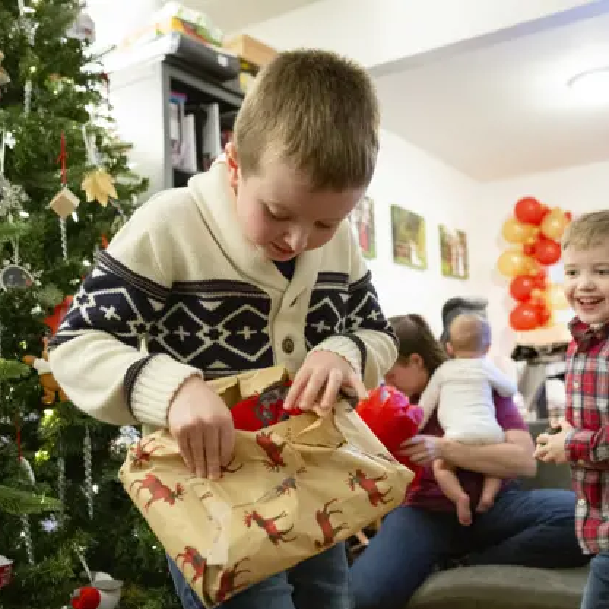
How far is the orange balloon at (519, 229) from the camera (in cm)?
646.9
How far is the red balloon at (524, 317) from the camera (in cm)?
623.8
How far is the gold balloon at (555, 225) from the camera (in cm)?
630.1
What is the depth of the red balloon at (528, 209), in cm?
643.8
